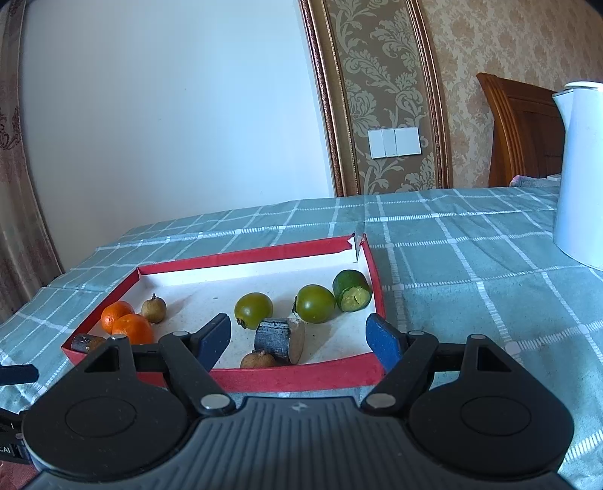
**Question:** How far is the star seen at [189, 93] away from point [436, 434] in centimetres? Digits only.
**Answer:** no star visible

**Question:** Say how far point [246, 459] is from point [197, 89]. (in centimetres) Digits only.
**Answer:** 98.1

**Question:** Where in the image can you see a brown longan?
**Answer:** [258, 360]

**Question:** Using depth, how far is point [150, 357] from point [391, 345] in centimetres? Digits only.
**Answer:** 8.7

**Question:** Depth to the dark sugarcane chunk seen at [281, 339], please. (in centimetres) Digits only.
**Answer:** 19.5

